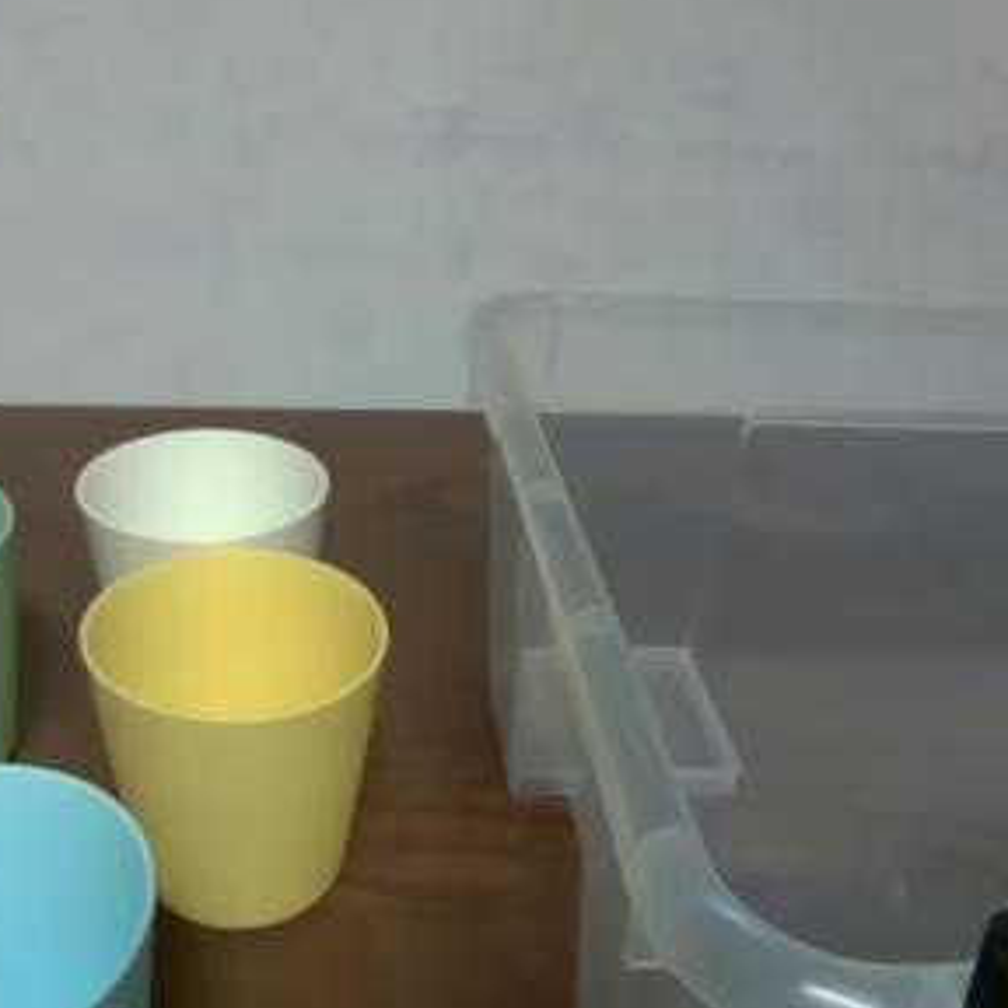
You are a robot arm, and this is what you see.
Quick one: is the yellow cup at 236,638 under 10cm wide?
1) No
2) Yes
2) Yes

